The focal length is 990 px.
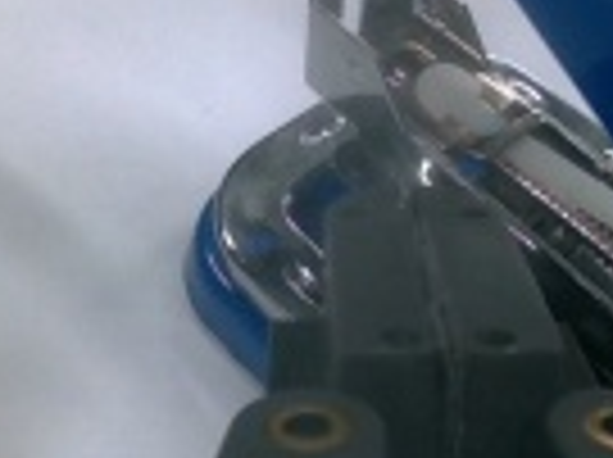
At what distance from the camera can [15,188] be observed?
14.9 centimetres

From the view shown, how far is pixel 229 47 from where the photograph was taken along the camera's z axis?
0.549 ft

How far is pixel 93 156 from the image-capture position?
15.3 cm

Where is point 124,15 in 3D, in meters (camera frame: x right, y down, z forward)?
(-0.032, -0.037, 0.172)

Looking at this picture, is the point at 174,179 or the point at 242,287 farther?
the point at 174,179

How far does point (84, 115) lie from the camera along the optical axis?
0.158m

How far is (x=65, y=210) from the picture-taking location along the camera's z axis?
0.479 feet

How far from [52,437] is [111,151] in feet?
0.156

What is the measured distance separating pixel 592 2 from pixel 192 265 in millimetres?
74

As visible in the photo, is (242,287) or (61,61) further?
(61,61)

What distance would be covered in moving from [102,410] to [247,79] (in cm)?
6.2

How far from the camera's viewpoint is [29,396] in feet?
0.419

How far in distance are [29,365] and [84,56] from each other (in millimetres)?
59

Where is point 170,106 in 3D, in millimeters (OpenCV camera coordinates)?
(-22, -20, 159)

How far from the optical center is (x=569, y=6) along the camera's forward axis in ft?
0.254

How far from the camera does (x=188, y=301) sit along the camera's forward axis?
0.447 ft
